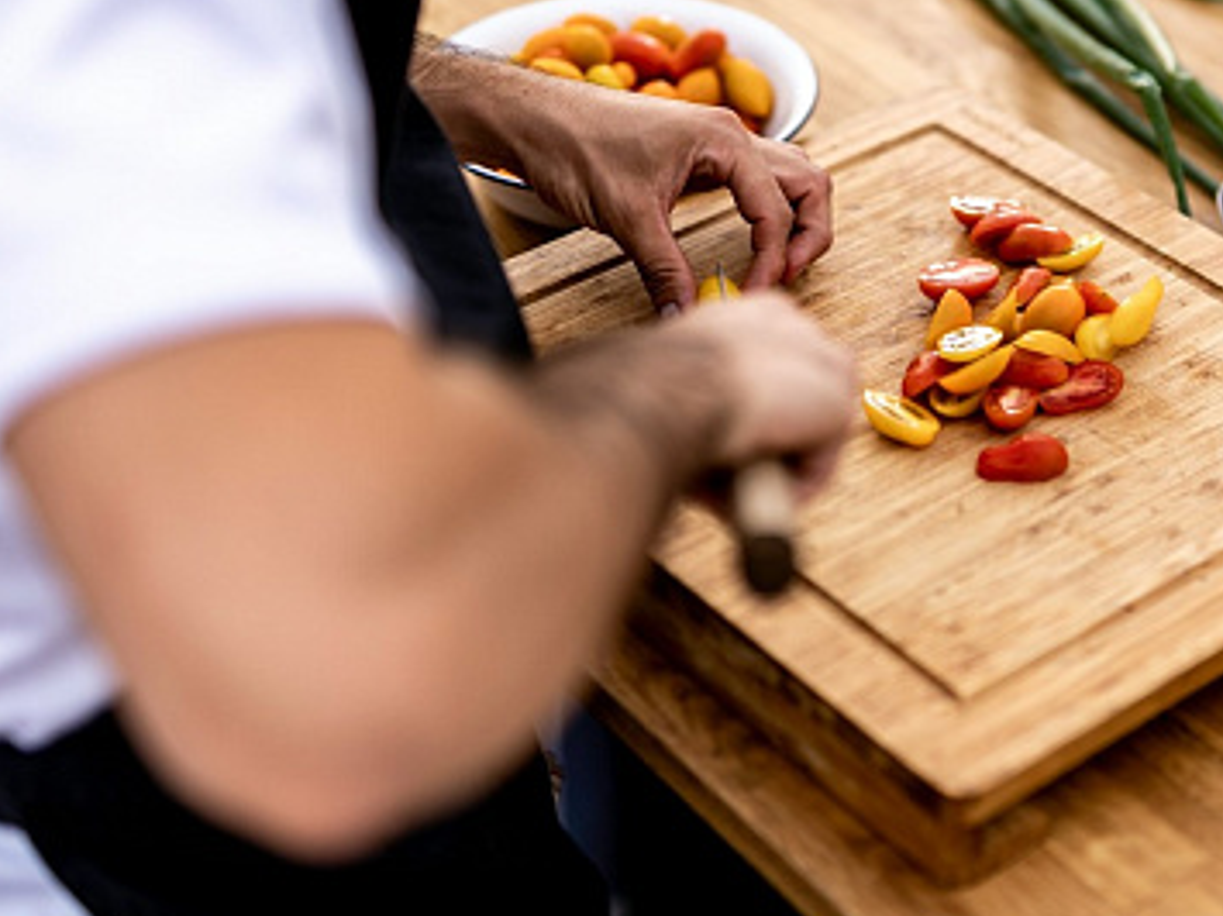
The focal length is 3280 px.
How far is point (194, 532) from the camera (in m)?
0.960
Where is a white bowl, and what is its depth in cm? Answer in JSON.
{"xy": [621, 15], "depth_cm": 167.4}
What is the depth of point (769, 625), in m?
1.283
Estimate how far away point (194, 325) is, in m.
0.958
